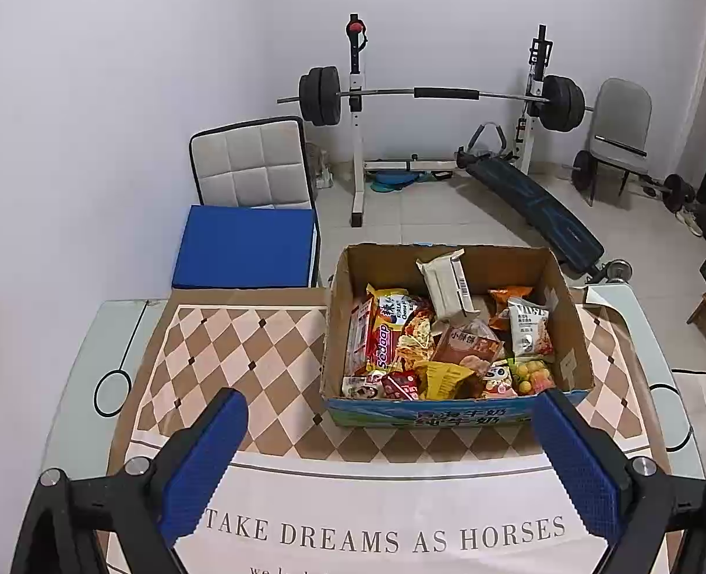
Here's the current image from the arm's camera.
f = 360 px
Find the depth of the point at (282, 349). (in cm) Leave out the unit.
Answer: 57.9
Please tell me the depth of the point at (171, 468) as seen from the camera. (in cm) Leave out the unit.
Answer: 7.3
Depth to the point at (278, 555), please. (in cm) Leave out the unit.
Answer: 35.7
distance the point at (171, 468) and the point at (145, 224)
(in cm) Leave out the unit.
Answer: 98.2
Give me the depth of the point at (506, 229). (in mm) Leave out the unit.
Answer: 1851
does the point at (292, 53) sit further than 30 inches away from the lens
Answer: yes
